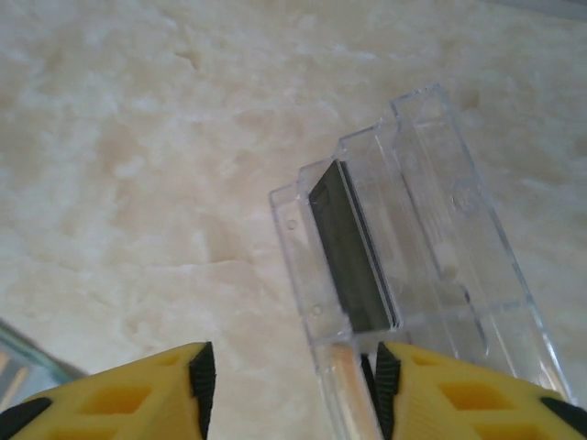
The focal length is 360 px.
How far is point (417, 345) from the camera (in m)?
0.23
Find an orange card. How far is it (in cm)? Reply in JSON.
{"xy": [344, 390], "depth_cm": 23.0}
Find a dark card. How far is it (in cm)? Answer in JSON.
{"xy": [353, 256], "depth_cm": 18.1}
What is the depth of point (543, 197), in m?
0.24
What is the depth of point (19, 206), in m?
0.30
